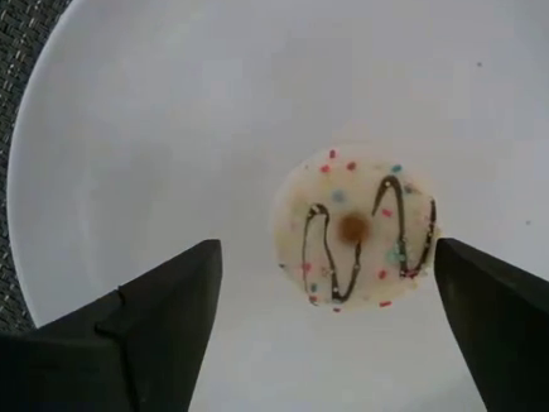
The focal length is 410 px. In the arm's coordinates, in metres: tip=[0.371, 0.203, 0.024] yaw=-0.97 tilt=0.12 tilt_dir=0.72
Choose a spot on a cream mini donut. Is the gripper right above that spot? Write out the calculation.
Cream mini donut: pixel (355, 225)
Spot straight below the gripper: (332, 259)
Error right in the picture ≈ 0.006 m
Error up in the picture ≈ 0.010 m
Picture right, in the arm's axes = (cos(yaw), sin(yaw)) = (cos(-0.97), sin(-0.97)) = (0.565, -0.825)
Picture up, in the arm's axes = (-sin(yaw), cos(yaw)) = (0.825, 0.565)
Move = error right × picture right + error up × picture up = 0.006 × (0.565, -0.825) + 0.010 × (0.825, 0.565) = (0.012, 0.001) m
Goal = tip + move = (0.371, 0.203) + (0.012, 0.001) = (0.383, 0.204) m
Length of the move = √(0.012² + 0.001²) = 0.012 m
Lined up (within 0.02 m)? 0.012 < 0.02, so yes
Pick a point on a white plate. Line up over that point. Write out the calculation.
White plate: pixel (140, 108)
Spot straight below the gripper: (332, 259)
Error right in the picture ≈ -0.052 m
Error up in the picture ≈ 0.041 m
Picture right, in the arm's axes = (cos(yaw), sin(yaw)) = (cos(-0.97), sin(-0.97)) = (0.565, -0.825)
Picture up, in the arm's axes = (-sin(yaw), cos(yaw)) = (0.825, 0.565)
Move = error right × picture right + error up × picture up = -0.052 × (0.565, -0.825) + 0.041 × (0.825, 0.565) = (0.004, 0.066) m
Goal = tip + move = (0.371, 0.203) + (0.004, 0.066) = (0.375, 0.269) m
Length of the move = √(0.004² + 0.066²) = 0.066 m
Lined up before moving (within 0.02 m)? 0.066 ≥ 0.02, so no
